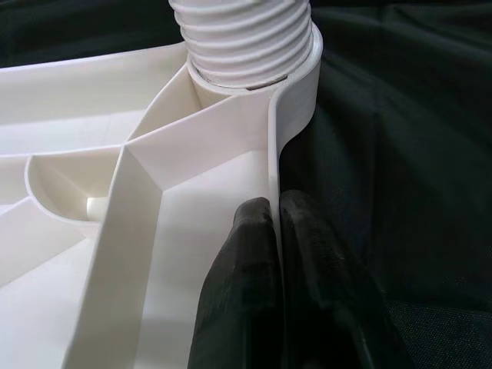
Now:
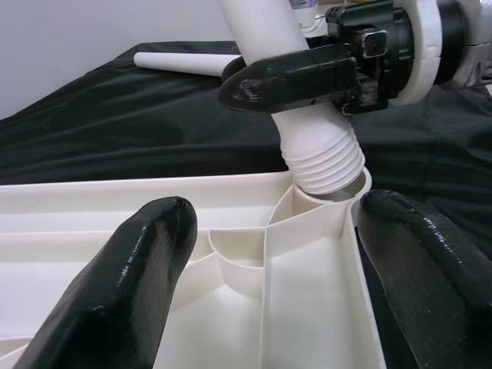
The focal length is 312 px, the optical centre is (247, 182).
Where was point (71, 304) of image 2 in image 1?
on the gripper
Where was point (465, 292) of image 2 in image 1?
on the gripper
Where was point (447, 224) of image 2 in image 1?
on the gripper
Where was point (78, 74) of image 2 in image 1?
out of view
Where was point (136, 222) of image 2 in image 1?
on the gripper
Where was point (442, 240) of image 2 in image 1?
on the gripper
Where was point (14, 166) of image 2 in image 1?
out of view
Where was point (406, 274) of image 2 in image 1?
on the gripper
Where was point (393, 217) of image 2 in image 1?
on the gripper
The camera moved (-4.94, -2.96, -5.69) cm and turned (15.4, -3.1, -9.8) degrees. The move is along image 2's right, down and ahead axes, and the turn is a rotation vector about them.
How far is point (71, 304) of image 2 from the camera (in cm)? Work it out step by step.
Same point in image 1: it moves with the camera, so can't triangulate
Depth by eye ≈ 5.6 cm
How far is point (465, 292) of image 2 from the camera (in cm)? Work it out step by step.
Same point in image 1: it moves with the camera, so can't triangulate
Depth by eye ≈ 5.7 cm
